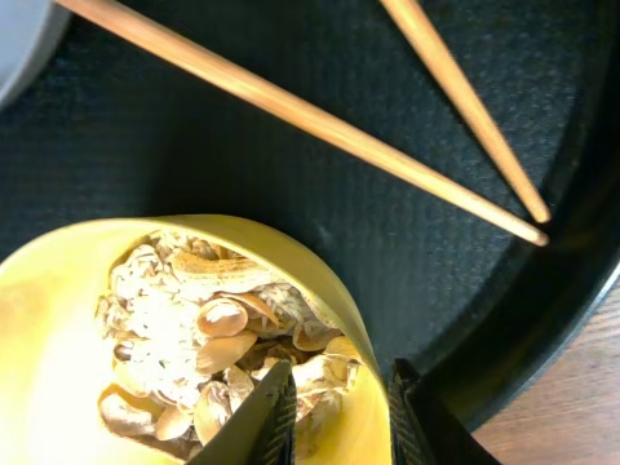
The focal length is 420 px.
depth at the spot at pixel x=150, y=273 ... 139 mm
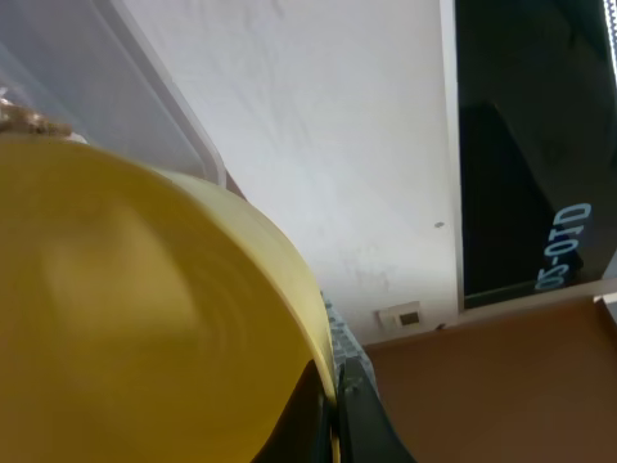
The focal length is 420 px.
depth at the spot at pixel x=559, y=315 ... 1227 mm
